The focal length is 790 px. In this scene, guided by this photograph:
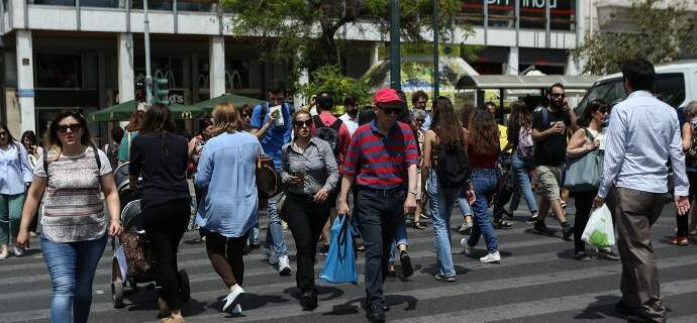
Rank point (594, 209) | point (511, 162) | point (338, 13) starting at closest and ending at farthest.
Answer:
point (594, 209), point (511, 162), point (338, 13)

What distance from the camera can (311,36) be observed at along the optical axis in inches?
803

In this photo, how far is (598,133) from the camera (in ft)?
28.7

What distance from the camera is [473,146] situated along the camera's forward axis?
28.0ft

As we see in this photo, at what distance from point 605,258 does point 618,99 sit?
26.6ft

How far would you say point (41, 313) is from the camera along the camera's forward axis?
692 centimetres

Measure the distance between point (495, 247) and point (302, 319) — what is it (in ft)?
9.55

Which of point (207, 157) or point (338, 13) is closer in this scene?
point (207, 157)

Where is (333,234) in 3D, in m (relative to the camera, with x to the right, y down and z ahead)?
(-0.12, 0.58, 6.32)

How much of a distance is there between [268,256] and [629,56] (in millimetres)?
25674

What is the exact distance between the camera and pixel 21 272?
9.26m

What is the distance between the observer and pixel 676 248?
9289mm

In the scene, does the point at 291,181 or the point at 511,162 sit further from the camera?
the point at 511,162

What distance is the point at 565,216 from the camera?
11219 millimetres

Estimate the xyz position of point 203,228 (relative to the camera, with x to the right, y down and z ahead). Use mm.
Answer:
(-1174, 544, 6426)

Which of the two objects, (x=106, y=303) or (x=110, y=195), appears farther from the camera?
(x=106, y=303)

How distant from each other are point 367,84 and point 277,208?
14.2 meters

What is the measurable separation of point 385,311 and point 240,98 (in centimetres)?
1807

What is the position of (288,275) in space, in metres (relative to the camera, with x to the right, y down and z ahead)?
(-0.62, 1.18, 8.21)

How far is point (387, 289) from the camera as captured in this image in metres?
7.39

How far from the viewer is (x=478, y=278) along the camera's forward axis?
25.6ft

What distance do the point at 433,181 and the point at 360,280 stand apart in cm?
122

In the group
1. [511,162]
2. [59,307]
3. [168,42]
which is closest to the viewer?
[59,307]
